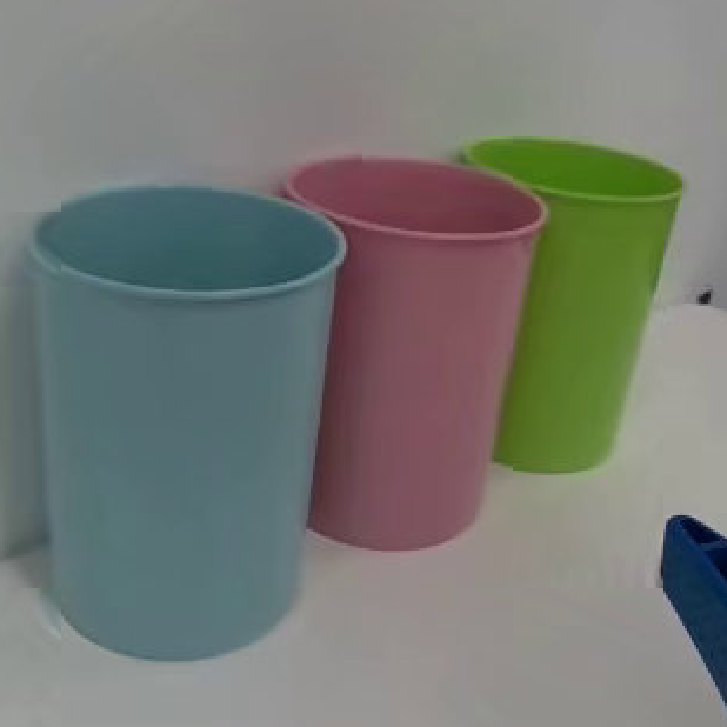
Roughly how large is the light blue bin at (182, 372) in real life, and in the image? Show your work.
True span ≈ 26.6 cm
Edge pixels: (131, 653), (196, 189)
Apparent span = √((196 - 131)² + (653 - 189)²) = 469 px
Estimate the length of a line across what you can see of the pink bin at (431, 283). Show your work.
True span ≈ 26.5 cm
Edge pixels: (416, 161), (416, 547)
Apparent span = 547 - 161 = 386 px
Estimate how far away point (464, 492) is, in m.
0.621
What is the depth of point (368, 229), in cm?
52.3
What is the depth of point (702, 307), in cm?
105.3
